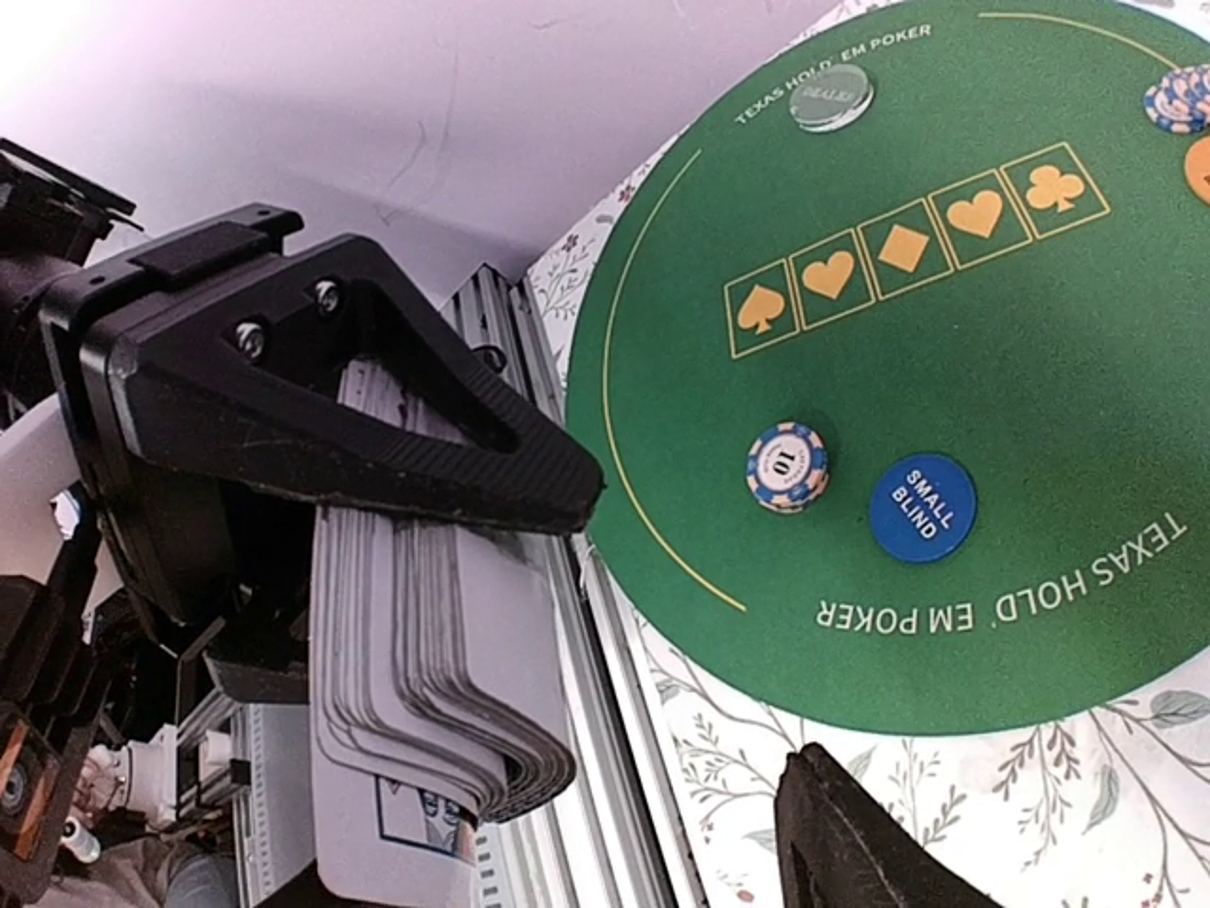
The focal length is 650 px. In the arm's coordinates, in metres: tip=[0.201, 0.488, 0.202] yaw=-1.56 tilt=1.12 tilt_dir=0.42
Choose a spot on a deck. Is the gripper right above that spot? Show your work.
Deck: pixel (435, 681)
Going straight down, the gripper lands at: (616, 779)
Offset right in the picture ~ -0.001 m
Offset up in the picture ~ 0.012 m
Picture right, in the arm's axes = (cos(yaw), sin(yaw)) = (cos(-1.56), sin(-1.56)) = (0.011, -1.000)
Picture up, in the arm's axes = (-sin(yaw), cos(yaw)) = (1.000, 0.011)
Move = offset right * picture right + offset up * picture up = -0.001 * (0.011, -1.000) + 0.012 * (1.000, 0.011) = (0.012, 0.001) m
New position = tip + move = (0.201, 0.488) + (0.012, 0.001) = (0.213, 0.489) m
Distance to move = sqrt(0.012**2 + 0.001**2) = 0.012 m
Lined up (within 0.02 m)? 0.012 < 0.02, so yes
